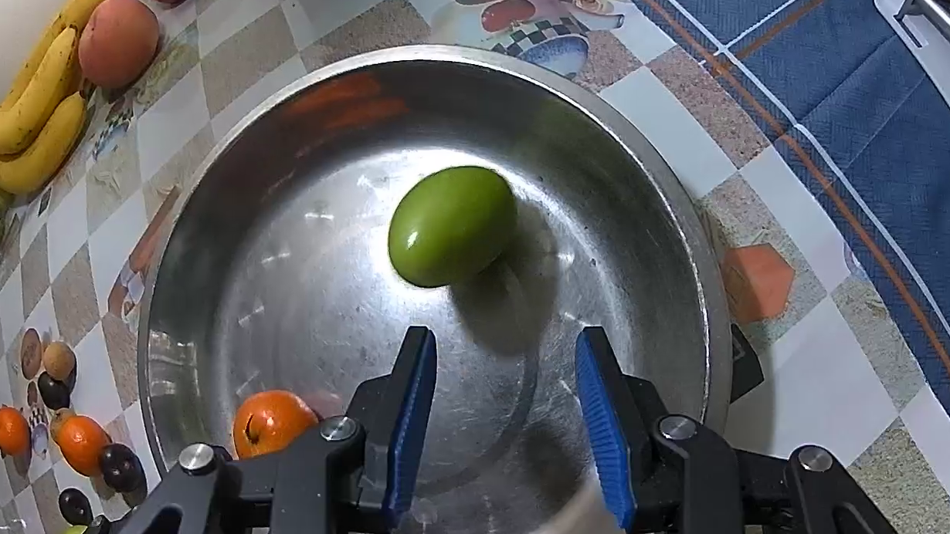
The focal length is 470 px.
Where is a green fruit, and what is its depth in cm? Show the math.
Location: (453, 222)
Edges: (390, 255), (512, 195)
Apparent span = sqrt((512 - 390)**2 + (255 - 195)**2) = 136 px
Real span ~ 4.7 cm
Depth = focal length * real span / apparent span = 470 * 4.7 / 136 = 16.2 cm
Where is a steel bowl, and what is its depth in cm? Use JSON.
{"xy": [273, 285], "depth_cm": 19.6}
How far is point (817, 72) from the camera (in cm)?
17.8
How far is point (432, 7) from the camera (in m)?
0.229
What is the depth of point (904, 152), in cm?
15.8
